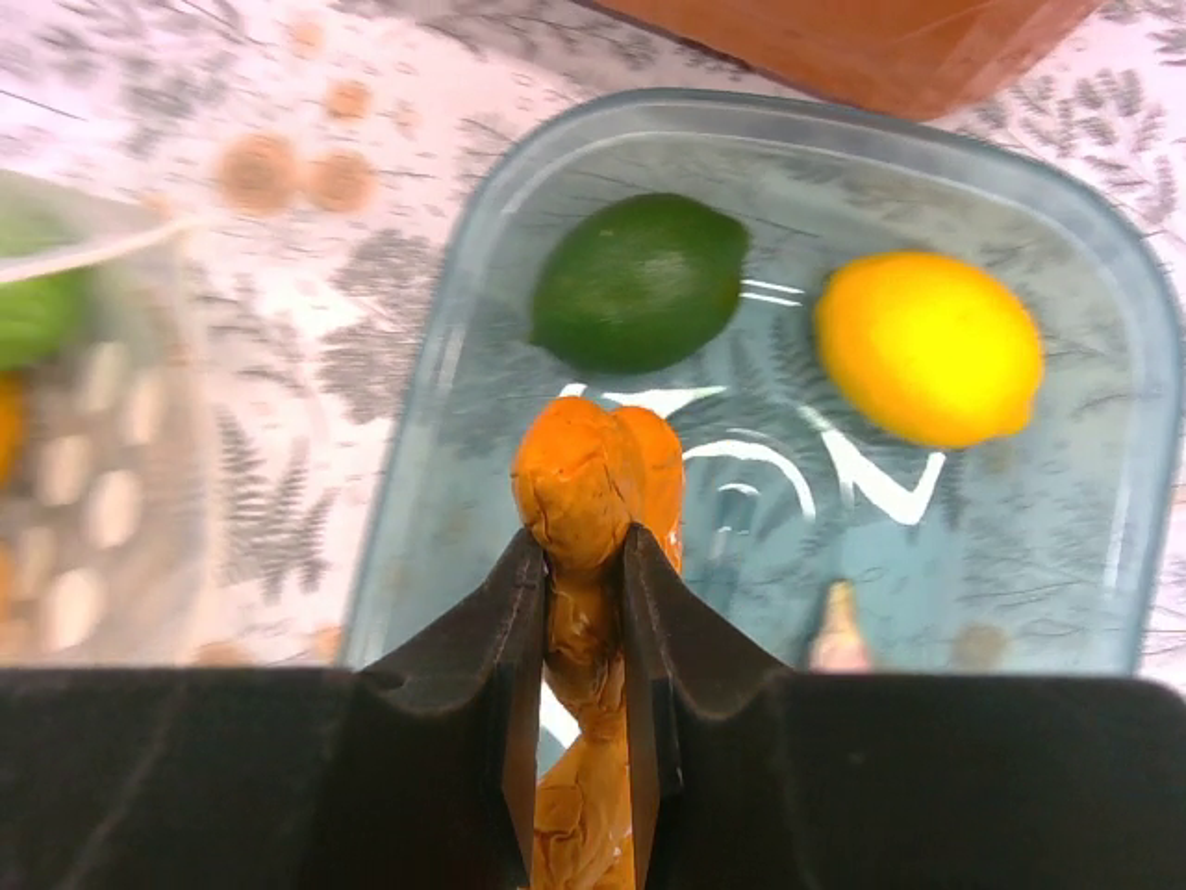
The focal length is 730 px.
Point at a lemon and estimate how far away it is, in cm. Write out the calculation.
Pixel: (927, 347)
Opposite edges: (820, 300), (1035, 395)
Apparent size = √((1035 − 820)² + (395 − 300)²) = 235 px
Actual size ≈ 8.4 cm
Depth = focal length × actual size ÷ apparent size = 730 × 8.4 ÷ 235 = 26.1 cm
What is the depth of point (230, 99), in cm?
34.2
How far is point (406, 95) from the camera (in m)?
0.336
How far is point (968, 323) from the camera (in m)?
0.253
